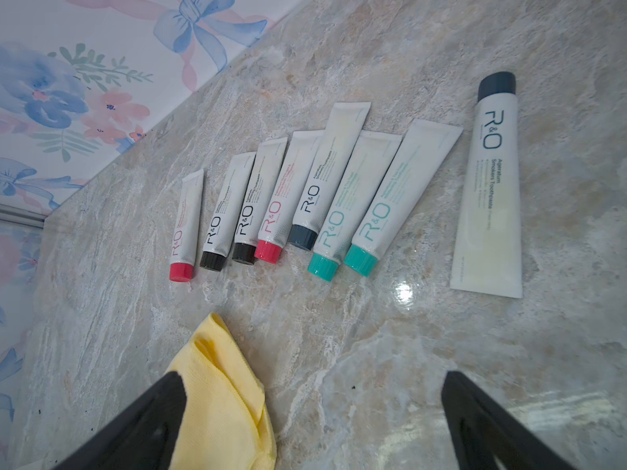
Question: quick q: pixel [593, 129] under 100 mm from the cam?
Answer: No.

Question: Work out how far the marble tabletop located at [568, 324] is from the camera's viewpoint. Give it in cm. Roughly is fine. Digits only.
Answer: 19

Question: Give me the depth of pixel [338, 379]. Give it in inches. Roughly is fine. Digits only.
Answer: 10

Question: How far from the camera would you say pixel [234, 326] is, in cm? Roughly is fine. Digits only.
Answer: 33

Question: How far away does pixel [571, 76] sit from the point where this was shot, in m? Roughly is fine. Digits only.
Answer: 0.22

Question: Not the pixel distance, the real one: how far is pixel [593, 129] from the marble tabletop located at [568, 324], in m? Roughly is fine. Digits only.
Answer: 0.15

